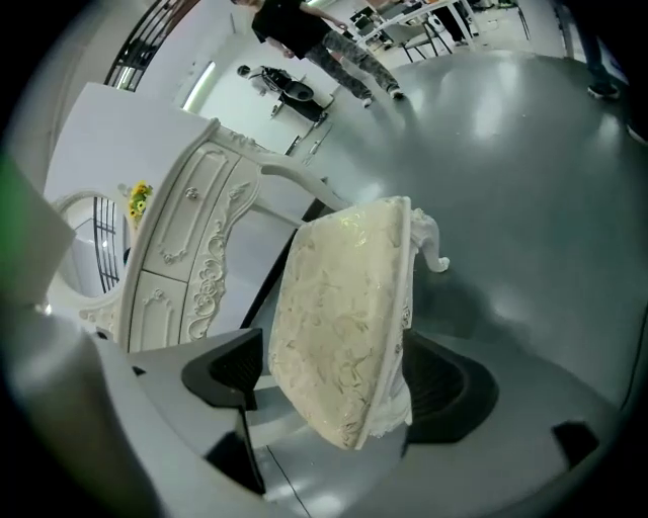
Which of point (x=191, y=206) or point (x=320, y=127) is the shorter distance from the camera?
point (x=191, y=206)
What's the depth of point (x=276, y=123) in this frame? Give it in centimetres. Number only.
249.7
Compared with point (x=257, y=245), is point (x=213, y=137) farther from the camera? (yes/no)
No.
